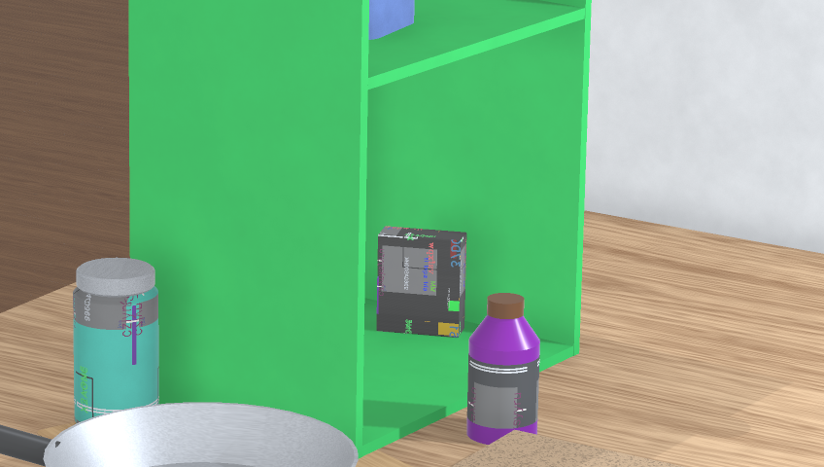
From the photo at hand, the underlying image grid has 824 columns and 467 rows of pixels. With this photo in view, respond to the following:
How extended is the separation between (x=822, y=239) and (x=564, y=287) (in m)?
0.42

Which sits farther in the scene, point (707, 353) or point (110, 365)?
point (707, 353)

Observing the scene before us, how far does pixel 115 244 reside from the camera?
19.186ft

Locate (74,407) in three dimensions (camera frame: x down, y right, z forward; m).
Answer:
(0.142, -0.276, 2.733)

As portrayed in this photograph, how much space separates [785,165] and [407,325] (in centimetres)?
49.3

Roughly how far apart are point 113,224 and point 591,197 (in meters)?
2.69

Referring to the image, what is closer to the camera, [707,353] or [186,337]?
[186,337]

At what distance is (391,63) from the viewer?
264.0 cm

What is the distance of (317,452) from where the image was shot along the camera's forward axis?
261.5 centimetres

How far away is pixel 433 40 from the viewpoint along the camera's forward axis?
271.9cm

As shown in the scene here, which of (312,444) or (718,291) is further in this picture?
(718,291)

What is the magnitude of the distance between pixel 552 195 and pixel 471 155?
88 millimetres

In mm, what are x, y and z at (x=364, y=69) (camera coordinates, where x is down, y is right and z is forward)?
(-127, -36, 2587)

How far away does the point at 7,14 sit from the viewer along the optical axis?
7.55 m

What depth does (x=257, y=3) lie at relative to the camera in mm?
2626

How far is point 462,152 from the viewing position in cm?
295.4

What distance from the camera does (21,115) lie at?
6.69 metres
